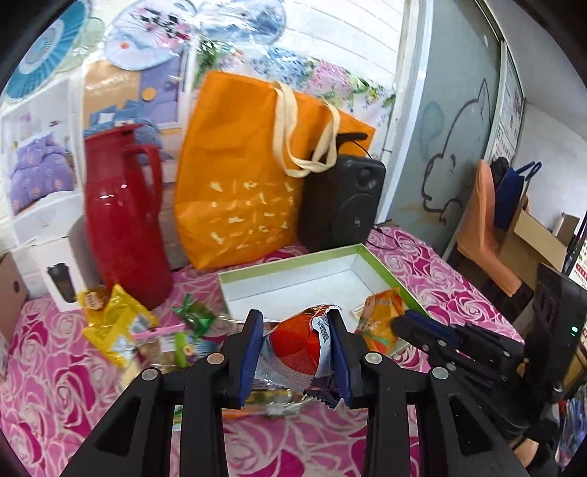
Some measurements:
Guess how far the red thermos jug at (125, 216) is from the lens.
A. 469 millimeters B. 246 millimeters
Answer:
B
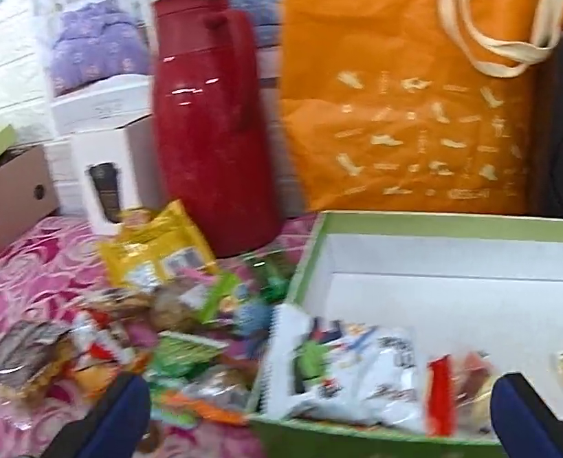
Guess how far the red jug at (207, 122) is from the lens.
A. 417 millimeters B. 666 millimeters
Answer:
A
